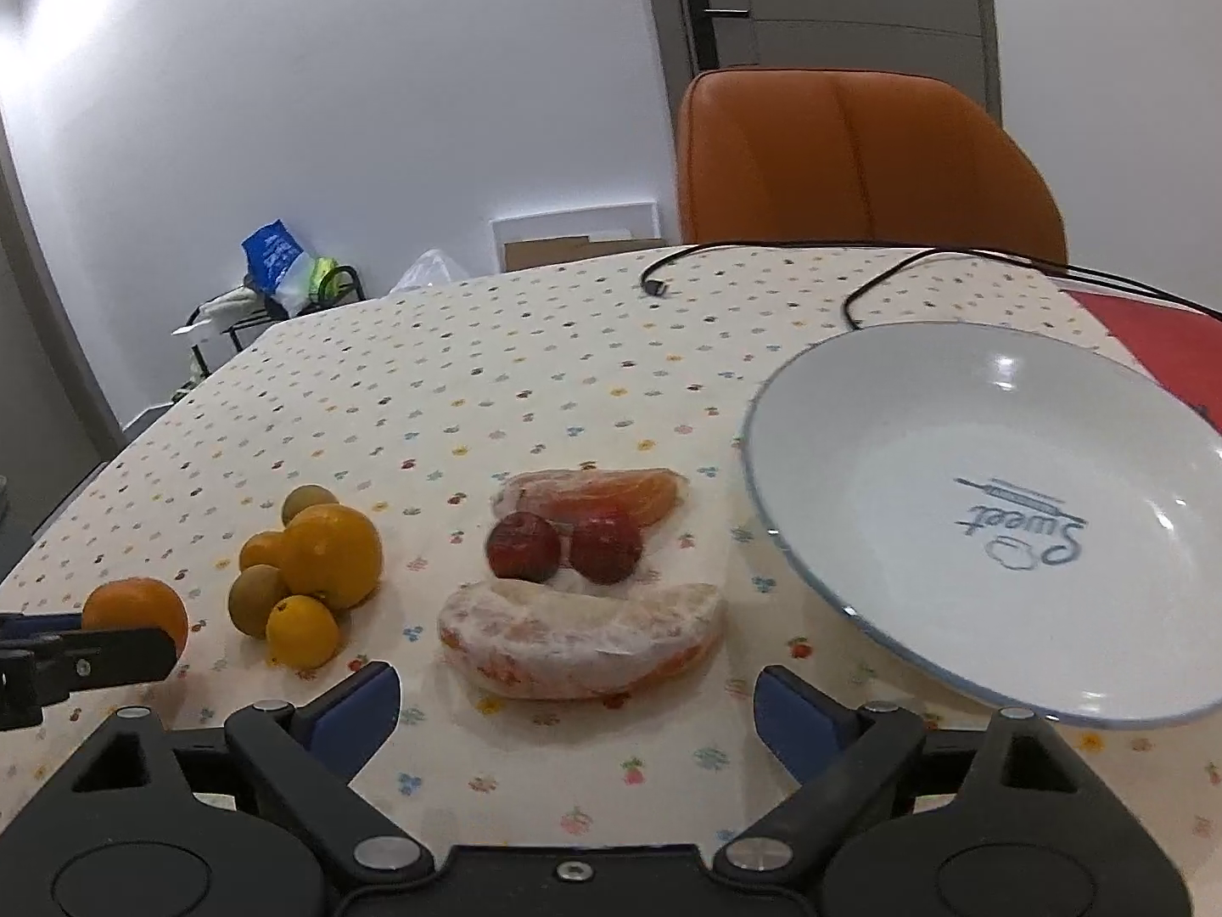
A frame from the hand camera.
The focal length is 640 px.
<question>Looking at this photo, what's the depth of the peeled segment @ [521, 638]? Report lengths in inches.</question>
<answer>6.9 inches</answer>
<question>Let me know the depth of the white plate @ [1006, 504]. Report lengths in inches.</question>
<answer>7.8 inches</answer>
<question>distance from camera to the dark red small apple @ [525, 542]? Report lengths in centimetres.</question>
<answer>21.4 centimetres</answer>
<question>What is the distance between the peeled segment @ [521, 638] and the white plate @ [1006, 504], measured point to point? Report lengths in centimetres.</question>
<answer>18.2 centimetres</answer>
